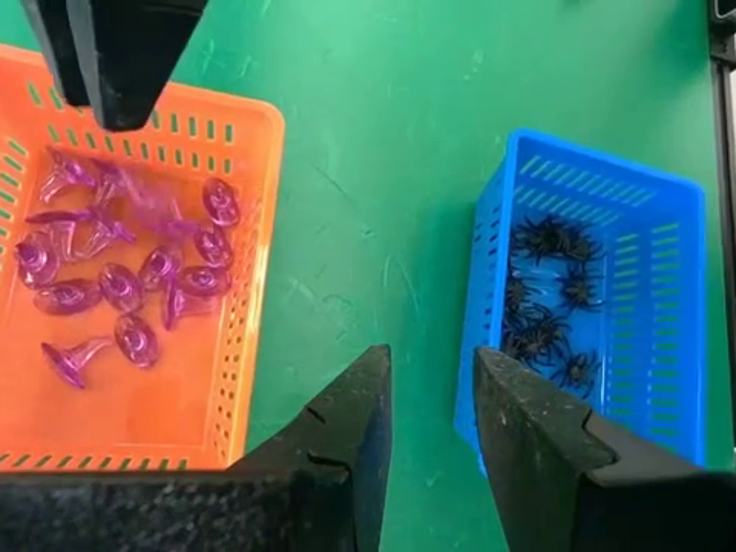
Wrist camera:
**Question:** The black spider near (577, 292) sits toward which compass direction, east or west, if this photo was taken with the camera level and looking south?
**Answer:** west

**Question:** Sliding the black spider straight sideways out of the frame, which way is the longer trip, left or right?
**Answer:** left

